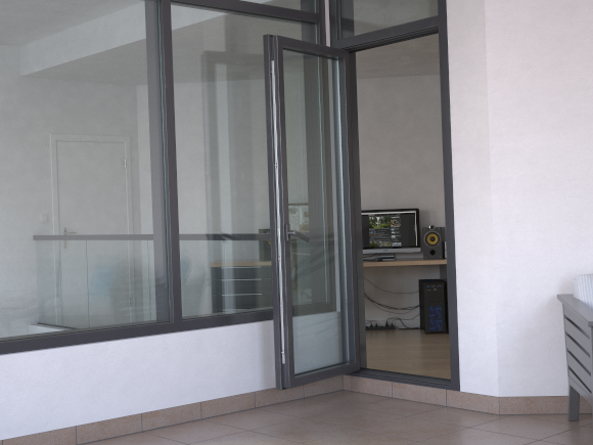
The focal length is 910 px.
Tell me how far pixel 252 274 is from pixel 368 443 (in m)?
1.38

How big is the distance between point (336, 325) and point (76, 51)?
229 centimetres

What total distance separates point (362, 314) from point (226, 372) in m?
1.13

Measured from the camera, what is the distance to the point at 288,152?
5273 millimetres

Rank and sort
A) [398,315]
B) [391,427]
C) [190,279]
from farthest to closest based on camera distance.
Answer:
1. [398,315]
2. [190,279]
3. [391,427]

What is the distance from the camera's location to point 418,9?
5.36m

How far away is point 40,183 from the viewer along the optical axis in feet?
14.6

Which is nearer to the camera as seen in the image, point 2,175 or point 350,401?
point 2,175

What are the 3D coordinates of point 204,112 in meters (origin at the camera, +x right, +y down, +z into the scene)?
(-0.53, -0.64, 5.20)

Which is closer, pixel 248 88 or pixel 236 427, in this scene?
pixel 236 427

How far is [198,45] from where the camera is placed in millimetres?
5177

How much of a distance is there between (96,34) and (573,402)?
3.13 m

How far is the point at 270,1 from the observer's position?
219 inches

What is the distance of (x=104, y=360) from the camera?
15.2ft

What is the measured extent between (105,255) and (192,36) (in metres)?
1.37

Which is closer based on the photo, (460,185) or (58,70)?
(58,70)

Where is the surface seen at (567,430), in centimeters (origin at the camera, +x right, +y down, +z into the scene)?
(135, 103, 464)

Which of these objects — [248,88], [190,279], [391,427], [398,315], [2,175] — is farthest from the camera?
[398,315]

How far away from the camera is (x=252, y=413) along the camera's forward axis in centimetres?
517

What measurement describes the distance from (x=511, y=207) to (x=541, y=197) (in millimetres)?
163

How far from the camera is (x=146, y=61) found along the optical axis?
4921 millimetres

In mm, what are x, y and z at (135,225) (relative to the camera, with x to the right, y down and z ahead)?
(-869, 17, 4845)

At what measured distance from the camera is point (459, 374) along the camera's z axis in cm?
519
